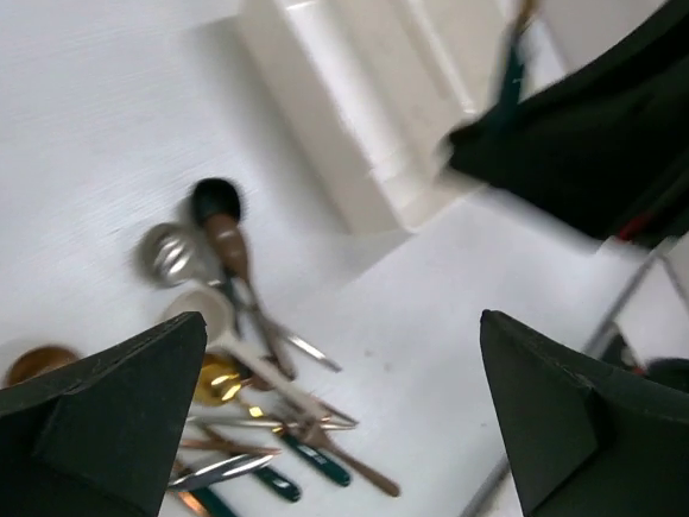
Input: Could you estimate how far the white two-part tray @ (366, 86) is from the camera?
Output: 51.3cm
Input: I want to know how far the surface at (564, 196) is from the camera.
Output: 19.1cm
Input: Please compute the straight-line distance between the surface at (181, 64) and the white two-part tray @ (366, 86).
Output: 19.4cm
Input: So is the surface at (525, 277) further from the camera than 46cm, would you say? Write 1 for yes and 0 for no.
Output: 1
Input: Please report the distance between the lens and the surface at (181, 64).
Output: 41.9cm
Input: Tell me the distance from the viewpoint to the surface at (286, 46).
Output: 39.4cm
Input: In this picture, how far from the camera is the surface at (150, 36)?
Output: 41.1cm
